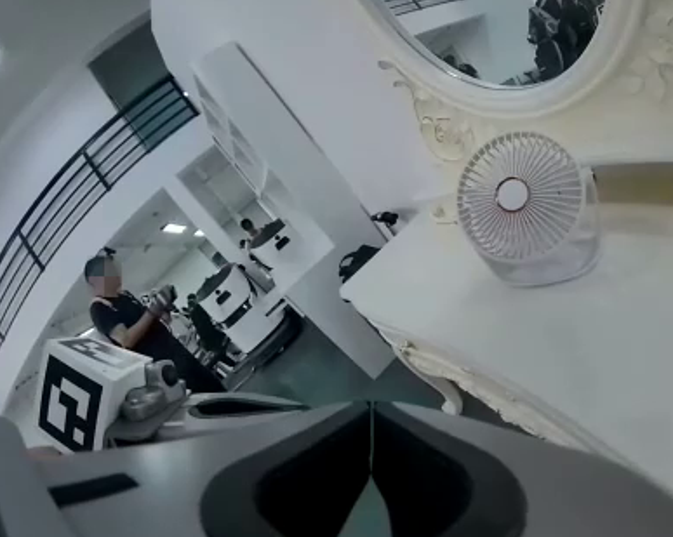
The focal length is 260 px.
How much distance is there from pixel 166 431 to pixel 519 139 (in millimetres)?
398

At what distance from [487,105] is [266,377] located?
2.876m

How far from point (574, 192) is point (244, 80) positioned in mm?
1459

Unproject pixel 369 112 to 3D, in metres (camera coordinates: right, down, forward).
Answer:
(0.091, -0.490, 0.753)

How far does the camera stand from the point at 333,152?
3.875ft

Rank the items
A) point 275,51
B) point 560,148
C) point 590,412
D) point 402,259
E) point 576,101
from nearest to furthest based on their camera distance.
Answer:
point 590,412, point 560,148, point 576,101, point 402,259, point 275,51

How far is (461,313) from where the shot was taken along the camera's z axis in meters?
0.343

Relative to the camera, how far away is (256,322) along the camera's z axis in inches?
111.09

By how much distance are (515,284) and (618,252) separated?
137mm

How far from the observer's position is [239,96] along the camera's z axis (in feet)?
3.773

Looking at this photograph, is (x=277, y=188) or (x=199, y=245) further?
(x=199, y=245)

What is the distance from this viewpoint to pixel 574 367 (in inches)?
6.71

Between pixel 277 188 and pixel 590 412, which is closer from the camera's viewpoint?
pixel 590 412

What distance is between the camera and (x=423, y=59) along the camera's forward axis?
18.01 inches

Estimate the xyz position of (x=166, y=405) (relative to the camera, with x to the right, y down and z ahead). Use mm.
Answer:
(-126, 97, 165)

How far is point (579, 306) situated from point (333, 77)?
0.912m

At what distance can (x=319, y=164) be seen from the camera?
4.207ft

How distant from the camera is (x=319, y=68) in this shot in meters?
0.785

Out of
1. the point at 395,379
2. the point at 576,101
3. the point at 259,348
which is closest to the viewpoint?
the point at 576,101

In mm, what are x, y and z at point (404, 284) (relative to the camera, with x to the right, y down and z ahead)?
(140, 32, 534)

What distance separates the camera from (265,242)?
9.522 feet

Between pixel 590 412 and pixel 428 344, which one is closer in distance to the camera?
pixel 590 412

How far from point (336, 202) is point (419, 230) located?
695 millimetres
